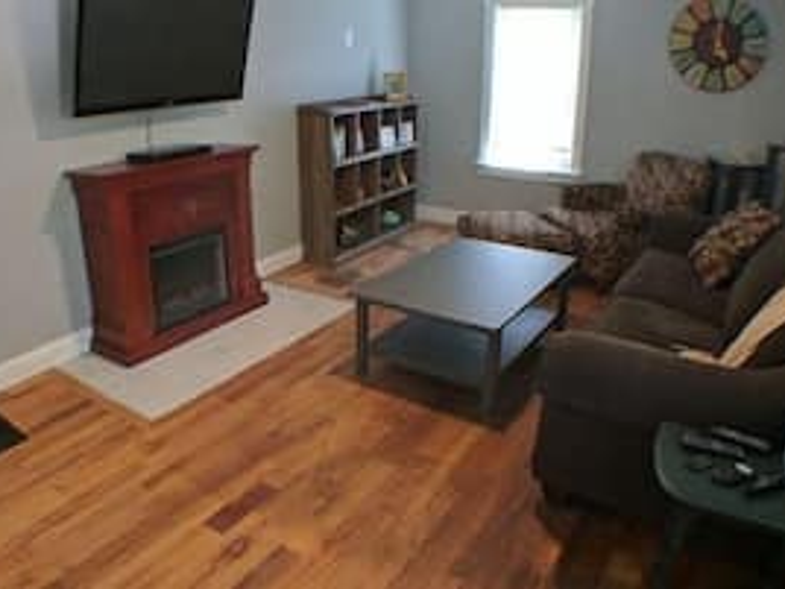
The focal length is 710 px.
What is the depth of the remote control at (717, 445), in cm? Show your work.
Edge pixels: (680, 435), (746, 459)
Actual size across the line of sight: about 18.8 cm
Size in pixels = sqrt((746 - 680)^2 + (459 - 435)^2) = 70 px
Depth = focal length * actual size / size in pixels = 710 * 18.8 / 70 = 190.7 cm
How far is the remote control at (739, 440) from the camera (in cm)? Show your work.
Edge pixels: (707, 428), (773, 450)
Actual size across the line of sight: about 18.7 cm
Size in pixels = sqrt((773 - 707)^2 + (450 - 428)^2) = 70 px
Depth = focal length * actual size / size in pixels = 710 * 18.7 / 70 = 189.7 cm
